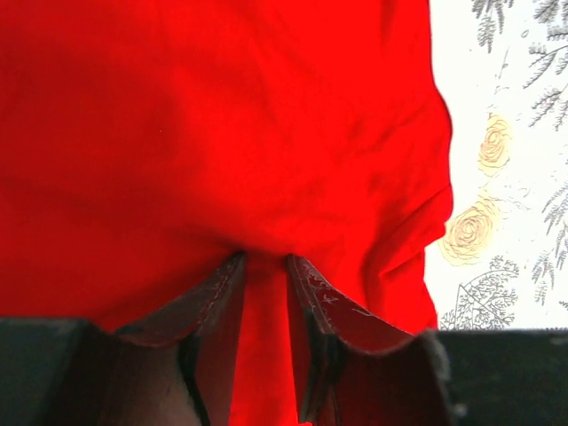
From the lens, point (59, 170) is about 11.9 cm away.
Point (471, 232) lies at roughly 19.3 cm from the camera.
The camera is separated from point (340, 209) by 15.7 cm.
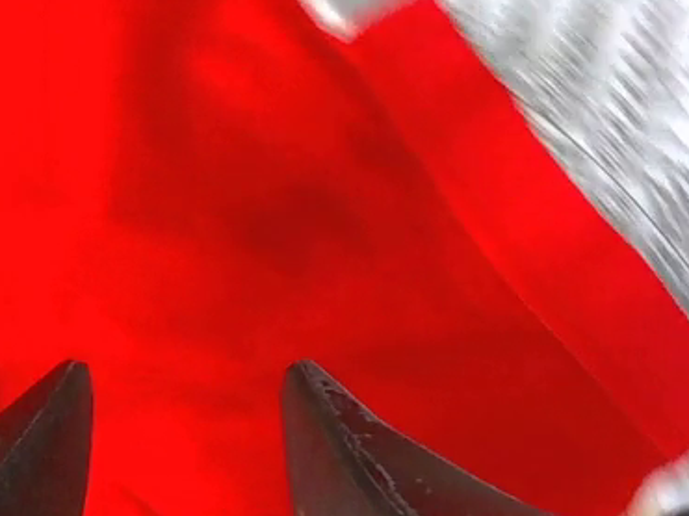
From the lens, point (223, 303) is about 23.9 cm away.
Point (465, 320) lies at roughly 25.4 cm from the camera.
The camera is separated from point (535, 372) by 25.7 cm.
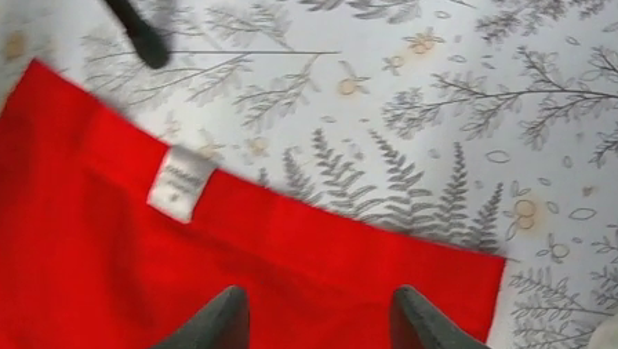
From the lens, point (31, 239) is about 37.4 cm away.
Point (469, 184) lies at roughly 28.1 cm from the camera.
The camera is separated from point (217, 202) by 32.9 cm.
